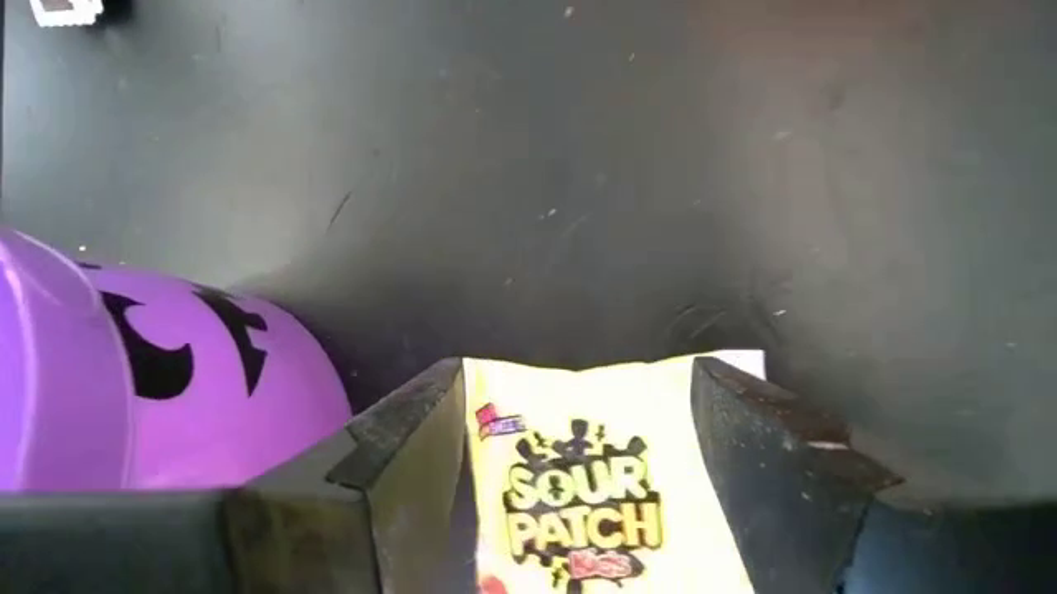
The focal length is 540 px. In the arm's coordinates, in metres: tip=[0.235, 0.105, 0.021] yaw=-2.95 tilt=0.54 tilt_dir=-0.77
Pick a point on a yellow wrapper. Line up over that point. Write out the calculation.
Yellow wrapper: pixel (600, 513)
Where the gripper would land: (589, 381)
Offset right in the picture ≈ 0.002 m
Offset up in the picture ≈ -0.029 m
Picture right, in the arm's axes = (cos(yaw), sin(yaw)) = (cos(-2.95), sin(-2.95)) = (-0.982, -0.190)
Picture up, in the arm's axes = (-sin(yaw), cos(yaw)) = (0.190, -0.982)
Move = offset right · picture right + offset up · picture up = 0.002 · (-0.982, -0.190) + (-0.029) · (0.190, -0.982) = (-0.007, 0.028) m
Target = tip + move = (0.235, 0.105) + (-0.007, 0.028) = (0.228, 0.133) m
Distance to move = √((-0.007)² + 0.028²) = 0.029 m
Lined up before moving (within 0.02 m)? 0.029 ≥ 0.02, so no
